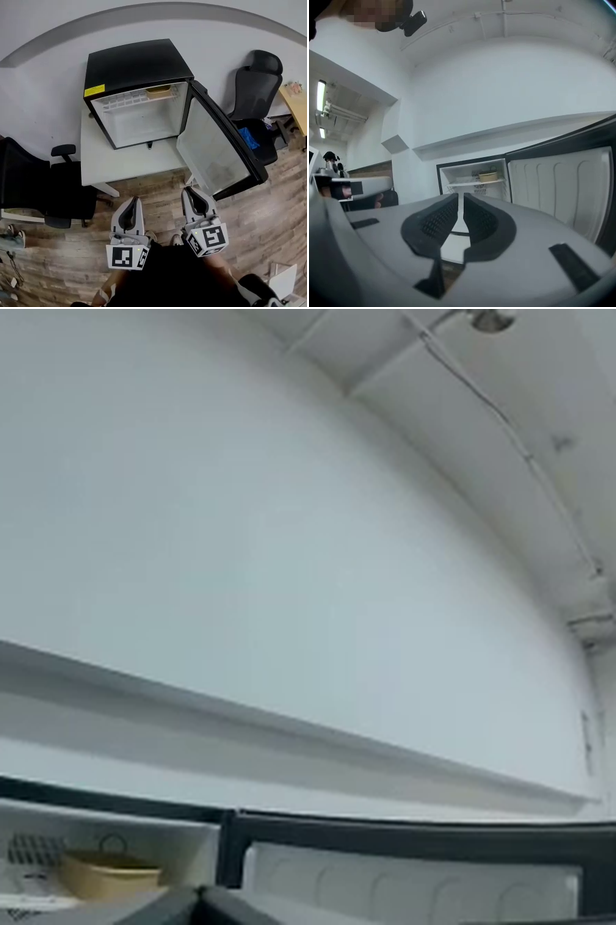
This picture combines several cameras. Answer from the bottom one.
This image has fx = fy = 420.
- The small tan container seen at (108, 873): more than 0.7m from the lens or not? Yes or no?
- No.
- For pixel (321, 318) and pixel (296, 743), whose distance to the camera is larger?
- Pixel (321, 318).
- Range to pixel (230, 384), in m?
- 1.318m.
- which one closer to camera, pixel (227, 686) or pixel (177, 381)?
- Pixel (227, 686).
- Give me the depth of pixel (374, 323). I need it in m.
- 1.631m.
- Depth of pixel (189, 620) from the viewer, in m?
- 0.887m.
